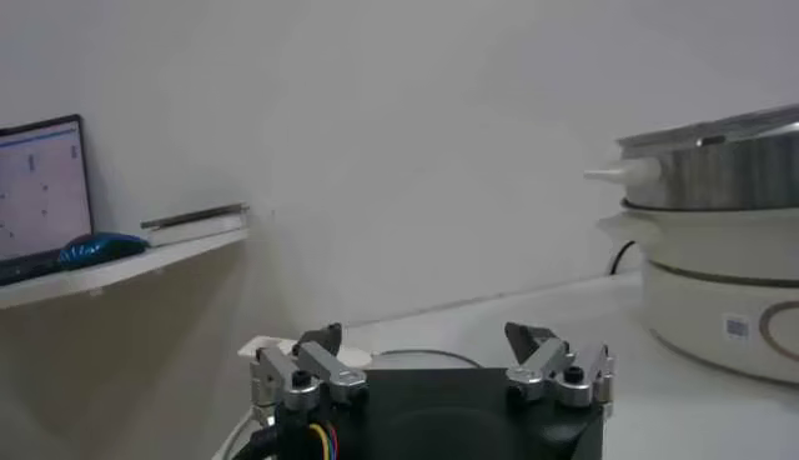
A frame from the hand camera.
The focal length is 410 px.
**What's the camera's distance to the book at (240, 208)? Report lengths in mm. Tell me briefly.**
I'd estimate 653 mm.

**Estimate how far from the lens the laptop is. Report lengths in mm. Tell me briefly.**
It's 668 mm away.

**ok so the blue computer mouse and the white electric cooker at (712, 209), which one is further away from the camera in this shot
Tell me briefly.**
The blue computer mouse is further.

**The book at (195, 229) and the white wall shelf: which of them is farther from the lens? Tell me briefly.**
The book is the farther one.

